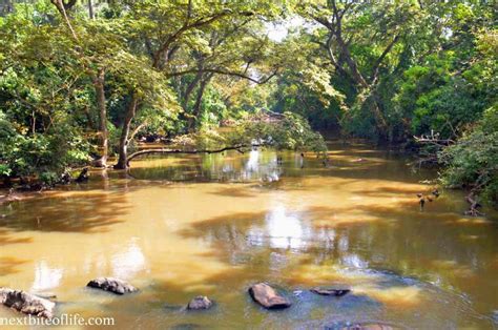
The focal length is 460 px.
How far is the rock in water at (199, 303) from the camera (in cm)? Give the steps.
Endpoints: (187, 304), (213, 303)
Real span ≈ 31.7 cm
Apparent span = √((213 - 187)² + (304 - 303)²) = 26 px
Distance from the camera = focal length · real span / apparent span = 460 · 31.7 / 26 = 560.8 cm
